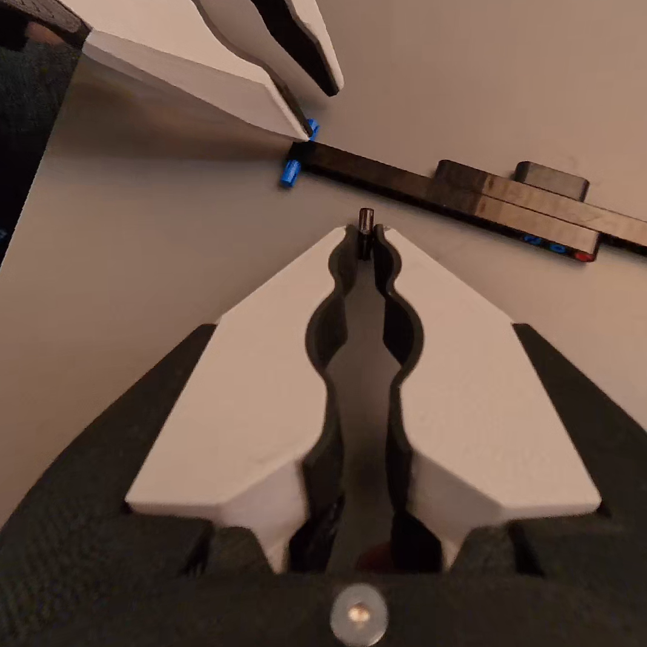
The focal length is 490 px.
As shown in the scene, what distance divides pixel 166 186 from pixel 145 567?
136 millimetres

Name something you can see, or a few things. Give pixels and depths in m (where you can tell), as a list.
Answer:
- beam (507, 199): 0.144 m
- small black pin (366, 220)

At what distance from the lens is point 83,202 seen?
0.566 ft

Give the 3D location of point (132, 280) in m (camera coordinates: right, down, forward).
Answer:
(-0.061, -0.016, 0.165)

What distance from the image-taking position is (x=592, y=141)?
0.150m

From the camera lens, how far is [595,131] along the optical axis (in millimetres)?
150

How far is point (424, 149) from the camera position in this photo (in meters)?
0.158

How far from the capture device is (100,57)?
12.0 cm

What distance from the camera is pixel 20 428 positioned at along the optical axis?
0.162m

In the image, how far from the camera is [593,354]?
0.141 meters

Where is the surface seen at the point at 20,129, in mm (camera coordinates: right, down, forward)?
(-143, -96, 239)

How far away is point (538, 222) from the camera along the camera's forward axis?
0.142m
